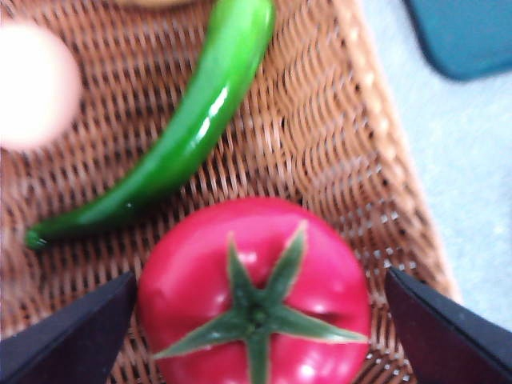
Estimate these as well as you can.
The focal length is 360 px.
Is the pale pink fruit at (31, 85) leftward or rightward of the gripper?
Left

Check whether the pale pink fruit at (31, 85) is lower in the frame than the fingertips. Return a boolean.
False

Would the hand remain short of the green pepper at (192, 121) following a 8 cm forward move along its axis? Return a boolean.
False

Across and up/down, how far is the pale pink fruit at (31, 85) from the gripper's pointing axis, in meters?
Left by 0.096 m; up by 0.060 m

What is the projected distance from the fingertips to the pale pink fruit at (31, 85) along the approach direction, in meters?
0.052 m

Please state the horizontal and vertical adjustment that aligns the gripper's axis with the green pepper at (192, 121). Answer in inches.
Left by 1.3 in; up by 1.7 in

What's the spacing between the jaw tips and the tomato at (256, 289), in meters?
0.012 m

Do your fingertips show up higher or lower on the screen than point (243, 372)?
Higher

